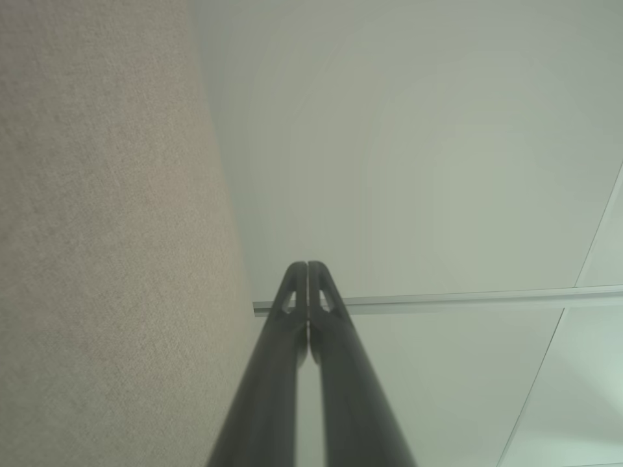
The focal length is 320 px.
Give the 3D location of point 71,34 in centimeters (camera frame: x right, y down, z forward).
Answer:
(-12.6, -10.4, 15.8)

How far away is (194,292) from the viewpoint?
30.2 centimetres

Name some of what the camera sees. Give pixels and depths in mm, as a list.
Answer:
- pale wall (448, 163): 587 mm
- table (60, 227): 154 mm

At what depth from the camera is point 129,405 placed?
204mm

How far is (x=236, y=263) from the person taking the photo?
45.2cm

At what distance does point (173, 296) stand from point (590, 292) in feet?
2.76

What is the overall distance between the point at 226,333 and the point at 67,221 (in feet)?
0.88

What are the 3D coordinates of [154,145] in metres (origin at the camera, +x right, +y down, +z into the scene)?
(-0.119, -0.066, 0.239)

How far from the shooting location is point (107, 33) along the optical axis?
0.18 metres

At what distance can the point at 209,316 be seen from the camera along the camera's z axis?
0.34 m

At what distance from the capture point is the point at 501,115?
0.55 metres

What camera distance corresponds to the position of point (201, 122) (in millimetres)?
339

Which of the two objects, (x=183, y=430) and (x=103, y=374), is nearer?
(x=103, y=374)

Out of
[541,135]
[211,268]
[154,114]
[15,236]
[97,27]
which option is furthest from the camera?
[541,135]

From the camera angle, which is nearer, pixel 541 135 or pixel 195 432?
pixel 195 432

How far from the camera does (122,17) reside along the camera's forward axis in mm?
201

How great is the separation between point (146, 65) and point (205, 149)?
0.12 metres

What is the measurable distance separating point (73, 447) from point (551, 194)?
2.435ft
